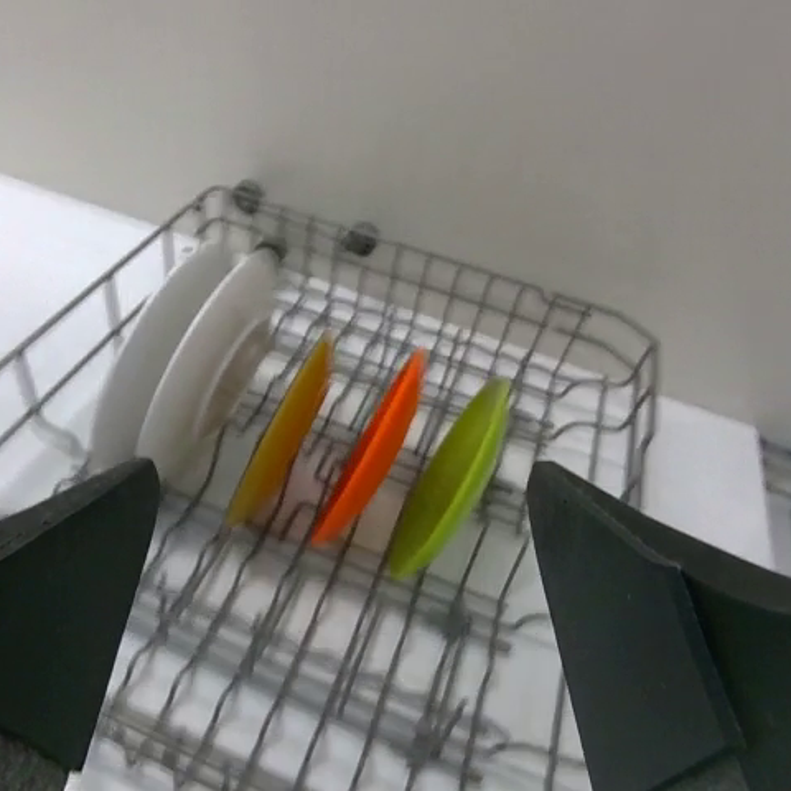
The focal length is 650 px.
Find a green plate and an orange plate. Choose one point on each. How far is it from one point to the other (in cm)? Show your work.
Green plate: pixel (452, 485), depth: about 38.3 cm
Orange plate: pixel (378, 445), depth: about 37.2 cm
Difference across the image: about 5.0 cm
Depth difference = 38.3 - 37.2 = 1.1 cm
Straight-line distance = sqrt(difference across the image^2 + depth difference^2) = sqrt(5.0^2 + 1.1^2) = 5.1 cm
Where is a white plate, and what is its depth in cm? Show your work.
Pixel: (170, 312)
Edge pixels: (94, 464), (210, 244)
Span in pixels = sqrt((210 - 94)^2 + (464 - 244)^2) = 249 px
Actual span: about 15.2 cm
Depth = focal length * actual span / span in pixels = 650 * 15.2 / 249 = 39.7 cm
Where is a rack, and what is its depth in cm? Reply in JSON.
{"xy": [279, 666], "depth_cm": 40.0}
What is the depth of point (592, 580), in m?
0.11
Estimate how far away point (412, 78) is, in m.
0.52
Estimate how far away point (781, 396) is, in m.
0.59
